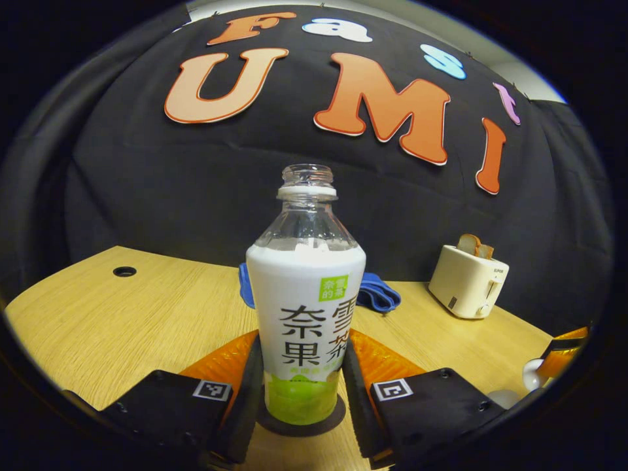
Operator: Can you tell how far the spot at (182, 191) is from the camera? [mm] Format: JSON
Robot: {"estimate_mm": 379}
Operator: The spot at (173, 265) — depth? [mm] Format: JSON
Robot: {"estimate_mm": 392}
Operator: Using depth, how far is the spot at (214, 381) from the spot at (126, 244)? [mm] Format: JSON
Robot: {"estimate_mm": 573}
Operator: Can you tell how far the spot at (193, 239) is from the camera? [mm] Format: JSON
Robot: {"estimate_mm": 424}
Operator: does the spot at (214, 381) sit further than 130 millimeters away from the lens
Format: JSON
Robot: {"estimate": false}
